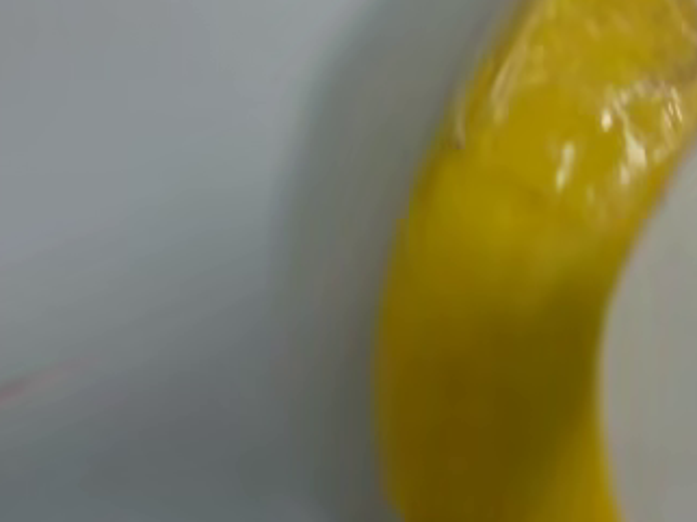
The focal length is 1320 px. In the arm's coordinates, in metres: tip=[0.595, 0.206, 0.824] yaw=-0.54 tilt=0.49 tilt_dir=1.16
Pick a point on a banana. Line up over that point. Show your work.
Banana: at (576, 295)
Going straight down, the gripper lands at: (468, 428)
Error right in the image ~ 0.015 m
Error up in the image ~ 0.017 m
Image right, in the arm's axes = (cos(yaw), sin(yaw)) = (cos(-0.54), sin(-0.54)) = (0.858, -0.514)
Image up, in the arm's axes = (-sin(yaw), cos(yaw)) = (0.514, 0.858)
Move = error right * image right + error up * image up = 0.015 * (0.858, -0.514) + 0.017 * (0.514, 0.858) = (0.022, 0.007) m
New position = tip + move = (0.595, 0.206) + (0.022, 0.007) = (0.617, 0.213) m
Length of the move = sqrt(0.022**2 + 0.007**2) = 0.023 m
Lined up already (within 0.02 m)? 0.023 >= 0.02, so no
